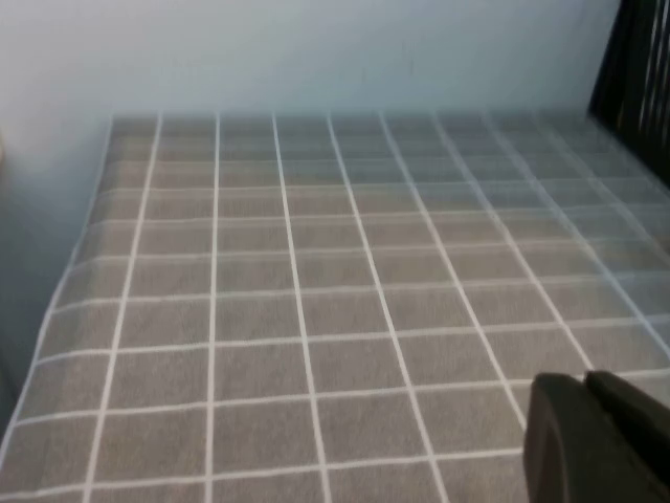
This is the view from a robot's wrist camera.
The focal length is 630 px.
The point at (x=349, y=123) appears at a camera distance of 58.8cm.
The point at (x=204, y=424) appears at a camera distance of 30.0cm.
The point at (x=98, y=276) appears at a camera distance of 38.9cm.
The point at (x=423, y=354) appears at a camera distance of 34.4cm.
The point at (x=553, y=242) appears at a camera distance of 43.9cm.
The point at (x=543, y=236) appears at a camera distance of 44.5cm.
